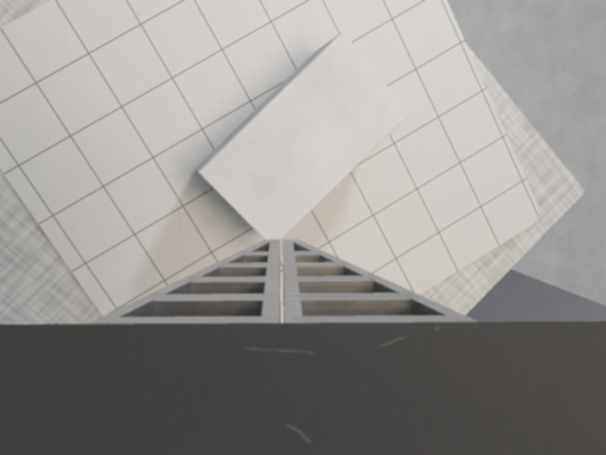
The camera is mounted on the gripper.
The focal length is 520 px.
the box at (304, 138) lateral displacement from the jaws	right by 1.7 cm
the box approach depth from the jaw tips	22.7 cm
jaw alignment to the point at (322, 26)	right by 3.5 cm and up by 8.9 cm
depth reading for the point at (322, 26)	44.3 cm
required lateral move for the point at (88, 280)	left
the point at (88, 280) along-axis offset from the gripper tips	26.3 cm
jaw tip to the point at (438, 270) distance	37.4 cm
